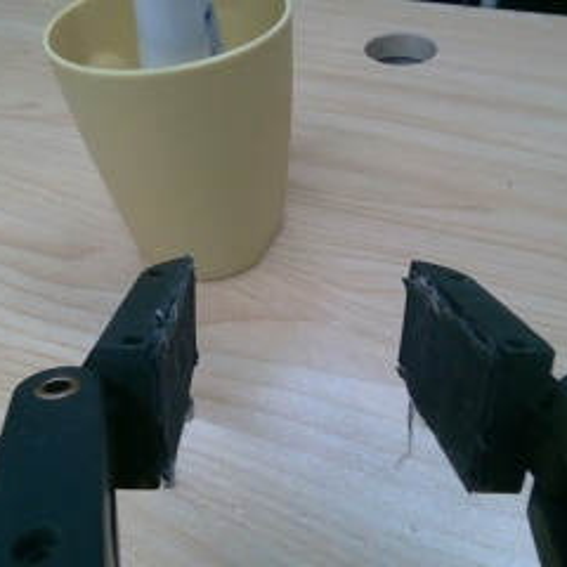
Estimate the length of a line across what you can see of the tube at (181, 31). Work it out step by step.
True size ≈ 2.4 cm
Endpoints: (137, 35), (217, 28)
Size in pixels = √((217 - 137)² + (35 - 28)²) = 80 px
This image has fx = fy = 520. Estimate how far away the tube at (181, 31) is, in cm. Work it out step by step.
Distance = focal length · true size / size in pixels = 520 · 2.4 / 80 = 15.6 cm
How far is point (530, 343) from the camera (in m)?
0.073
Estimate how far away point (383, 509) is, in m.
0.160
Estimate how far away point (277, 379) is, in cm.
19.3
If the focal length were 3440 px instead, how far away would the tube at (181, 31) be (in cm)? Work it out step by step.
Distance = focal length · true size / size in pixels = 3440 · 2.4 / 80 = 103.2 cm
